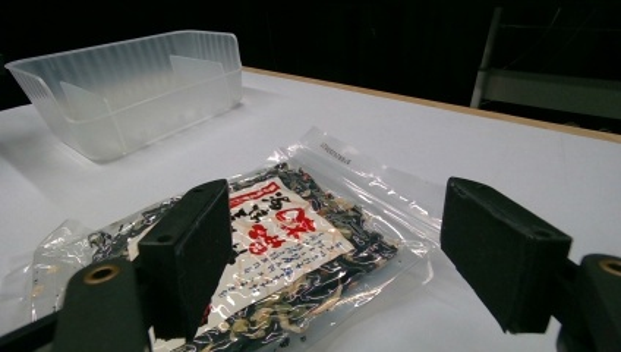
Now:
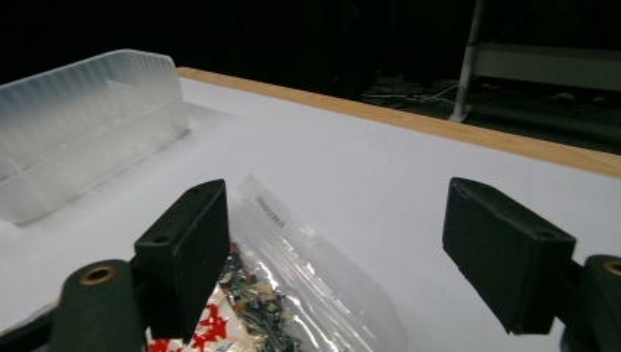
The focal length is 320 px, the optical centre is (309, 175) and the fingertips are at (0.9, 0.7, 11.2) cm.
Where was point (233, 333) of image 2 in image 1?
[322, 228]
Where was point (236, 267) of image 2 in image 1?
[313, 187]
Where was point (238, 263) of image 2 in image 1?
[314, 184]
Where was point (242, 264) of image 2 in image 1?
[317, 186]
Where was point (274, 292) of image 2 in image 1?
[354, 201]
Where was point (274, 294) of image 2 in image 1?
[354, 202]
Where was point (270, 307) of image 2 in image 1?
[352, 210]
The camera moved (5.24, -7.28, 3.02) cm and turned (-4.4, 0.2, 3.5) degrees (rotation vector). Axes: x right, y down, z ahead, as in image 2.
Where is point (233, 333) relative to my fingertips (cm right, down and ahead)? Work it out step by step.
Match in image 1: (322, 228)
Lens distortion: small
Corrected for the turn = (322, 228) rotated by (4.4, -0.2, -3.5) degrees = (323, 202)
Parallax in y = 202 − 333 = -131 px
Pixels from centre = 202 − 175 = 27 px
Depth = (focal length × move down − pixels from centre × move ahead) ÷ parallax = (320 × (-7.28) − 27 × 3.02) ÷ (-131) = (-2329.6 − 81.54) ÷ (-131) = -2411.14 ÷ (-131) = 18.4 cm
Right of the camera = (x − centre x) × depth ÷ focal length = (233 − 309) × 18.4 ÷ 320 = -4.4 cm
Down from the camera = (y − centre y) × depth ÷ focal length = (333 − 175) × 18.4 ÷ 320 = 9.1 cm
From the fingertips = (right, down, depth) − fingertips = (-4.4, 9.1, 18.4) − (0.9, 0.7, 11.2) = (-5.3, 8.4, 7.2) cm
Is that point where the fingertips would close? no
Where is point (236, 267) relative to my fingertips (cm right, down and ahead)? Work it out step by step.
Match in image 1: (313, 187)
Lens distortion: small
Corrected for the turn = (313, 187) rotated by (4.4, -0.2, -3.5) degrees = (312, 162)
Parallax in y = 162 − 267 = -105 px
Pixels from centre = 162 − 175 = -13 px
Depth = (focal length × move down − pixels from centre × move ahead) ÷ parallax = (320 × (-7.28) − (-13) × 3.02) ÷ (-105) = (-2329.6 − (-39.26)) ÷ (-105) = -2290.34 ÷ (-105) = 21.8 cm
Right of the camera = (x − centre x) × depth ÷ focal length = (236 − 309) × 21.8 ÷ 320 = -5.0 cm
Down from the camera = (y − centre y) × depth ÷ focal length = (267 − 175) × 21.8 ÷ 320 = 6.3 cm
From the fingertips = (right, down, depth) − fingertips = (-5.0, 6.3, 21.8) − (0.9, 0.7, 11.2) = (-5.9, 5.6, 10.6) cm
Is that point where the fingertips would close? no
